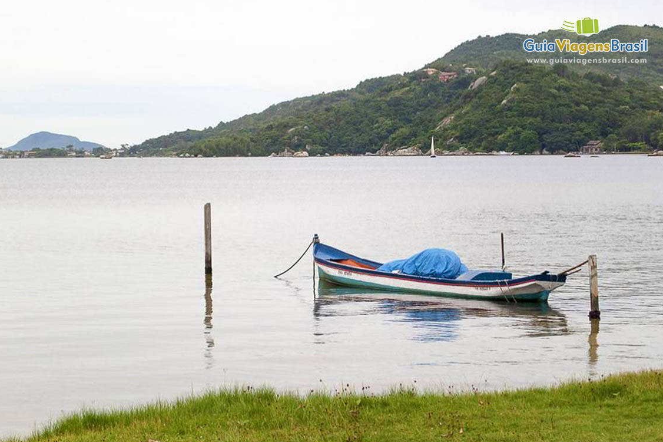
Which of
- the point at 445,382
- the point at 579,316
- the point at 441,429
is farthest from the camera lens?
the point at 579,316

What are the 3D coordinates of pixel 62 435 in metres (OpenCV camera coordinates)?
(-3.56, 2.82, 12.37)

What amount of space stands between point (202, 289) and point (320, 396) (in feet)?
67.3

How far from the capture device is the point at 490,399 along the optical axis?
45.1 feet

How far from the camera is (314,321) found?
1062 inches

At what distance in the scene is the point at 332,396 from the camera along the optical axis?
48.4 feet

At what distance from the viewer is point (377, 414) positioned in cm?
1261

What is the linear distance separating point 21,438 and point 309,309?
662 inches

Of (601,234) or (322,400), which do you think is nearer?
(322,400)

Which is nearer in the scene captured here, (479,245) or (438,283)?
(438,283)

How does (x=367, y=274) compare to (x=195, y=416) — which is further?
(x=367, y=274)

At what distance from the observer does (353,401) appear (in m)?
13.2

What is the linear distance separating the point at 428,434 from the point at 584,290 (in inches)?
877

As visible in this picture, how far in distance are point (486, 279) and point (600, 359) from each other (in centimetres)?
928

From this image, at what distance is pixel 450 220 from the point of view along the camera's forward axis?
6681 cm

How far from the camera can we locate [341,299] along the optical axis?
3129cm

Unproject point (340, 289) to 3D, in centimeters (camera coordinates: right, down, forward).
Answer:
(33, 245, 3346)

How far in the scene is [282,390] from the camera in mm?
17444

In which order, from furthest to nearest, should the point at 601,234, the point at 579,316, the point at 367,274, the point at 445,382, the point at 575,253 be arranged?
the point at 601,234 > the point at 575,253 > the point at 367,274 > the point at 579,316 > the point at 445,382

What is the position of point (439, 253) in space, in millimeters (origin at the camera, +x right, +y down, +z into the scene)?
(3626, 1097, 31463)

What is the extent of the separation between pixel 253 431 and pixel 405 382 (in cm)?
694

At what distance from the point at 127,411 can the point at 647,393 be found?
7.67m

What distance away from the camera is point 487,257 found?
42928 mm
